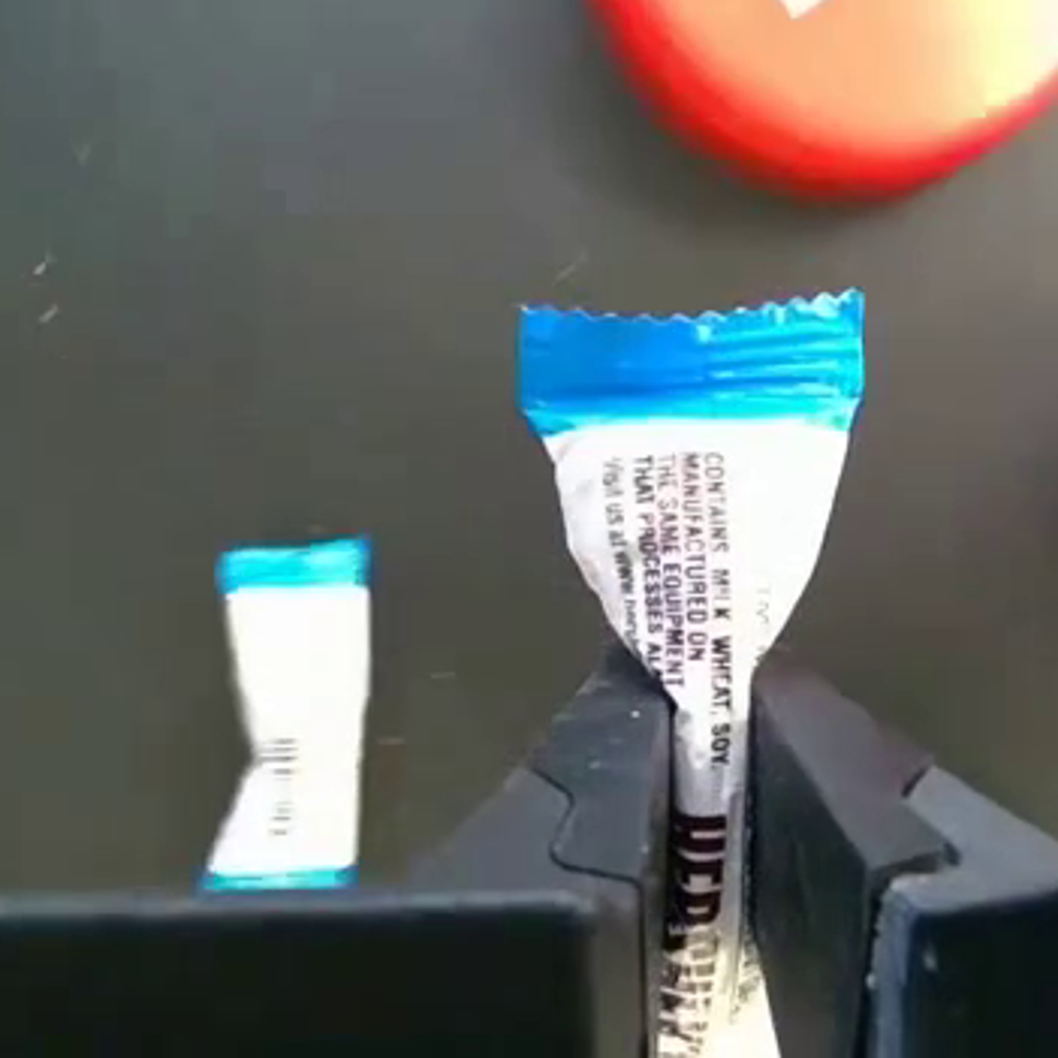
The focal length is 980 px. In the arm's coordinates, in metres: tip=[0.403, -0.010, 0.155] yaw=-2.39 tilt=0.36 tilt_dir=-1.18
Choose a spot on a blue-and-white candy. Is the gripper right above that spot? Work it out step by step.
Blue-and-white candy: at (688, 501)
Where the gripper would land: (579, 572)
Error right in the image ≈ -0.007 m (measured in the arm's xy plane; from this camera angle, the point appears right of the landing spot)
Error up in the image ≈ 0.020 m
Image right, in the arm's axes = (cos(yaw), sin(yaw)) = (cos(-2.39), sin(-2.39)) = (-0.731, -0.683)
Image up, in the arm's axes = (-sin(yaw), cos(yaw)) = (0.683, -0.731)
Move = error right × image right + error up × image up = -0.007 × (-0.731, -0.683) + 0.020 × (0.683, -0.731) = (0.019, -0.010) m
Target = tip + move = (0.403, -0.010) + (0.019, -0.010) = (0.422, -0.020) m
Distance to move = √(0.019² + (-0.010)²) = 0.021 m
Lined up (within 0.02 m)? 0.021 ≥ 0.02, so no
